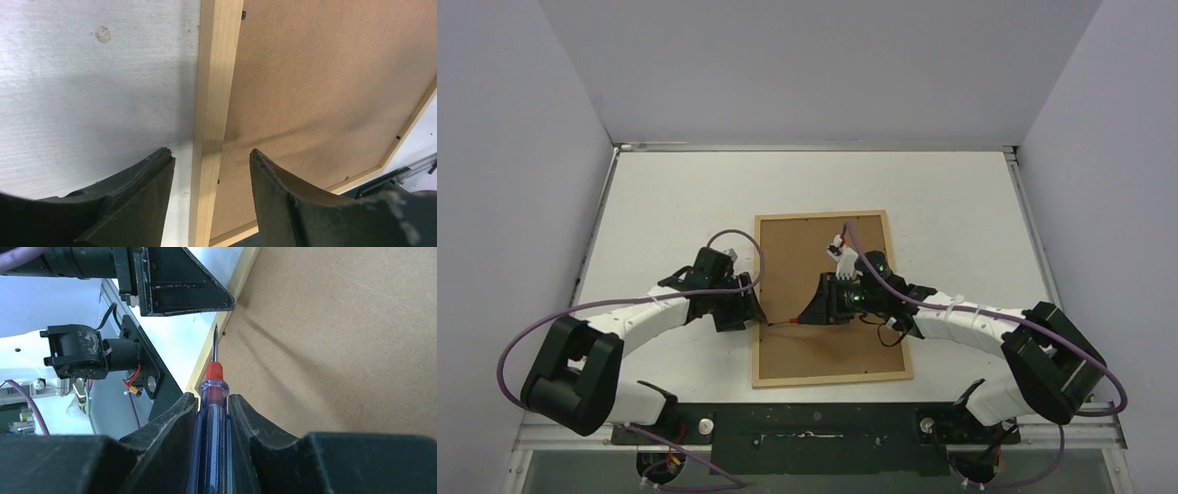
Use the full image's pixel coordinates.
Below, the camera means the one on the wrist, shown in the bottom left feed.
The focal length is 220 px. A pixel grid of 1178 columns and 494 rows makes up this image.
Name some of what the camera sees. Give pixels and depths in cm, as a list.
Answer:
- screwdriver (212, 417): 12.0 cm

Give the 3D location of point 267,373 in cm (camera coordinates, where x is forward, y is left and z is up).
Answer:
(21.9, -4.9, -0.4)

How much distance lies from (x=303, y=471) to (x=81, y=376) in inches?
16.46

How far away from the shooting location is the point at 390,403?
14.6 centimetres

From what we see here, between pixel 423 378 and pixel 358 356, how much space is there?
3.7 cm

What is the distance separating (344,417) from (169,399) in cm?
27.8

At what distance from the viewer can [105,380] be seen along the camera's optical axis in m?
0.672

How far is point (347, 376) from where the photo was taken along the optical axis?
165 mm

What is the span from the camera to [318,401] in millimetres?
183

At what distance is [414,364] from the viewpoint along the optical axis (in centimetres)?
13.5

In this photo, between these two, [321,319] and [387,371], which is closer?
[387,371]

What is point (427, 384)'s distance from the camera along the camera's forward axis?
132mm

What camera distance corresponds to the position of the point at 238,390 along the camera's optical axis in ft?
0.822

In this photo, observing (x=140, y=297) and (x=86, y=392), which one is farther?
(x=86, y=392)

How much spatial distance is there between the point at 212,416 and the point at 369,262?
0.479 feet

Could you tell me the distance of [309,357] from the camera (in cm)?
18.5

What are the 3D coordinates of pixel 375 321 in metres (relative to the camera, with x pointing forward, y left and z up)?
(0.149, -0.107, 0.033)

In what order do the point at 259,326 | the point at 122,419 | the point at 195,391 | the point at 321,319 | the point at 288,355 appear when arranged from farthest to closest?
the point at 122,419 → the point at 195,391 → the point at 259,326 → the point at 288,355 → the point at 321,319
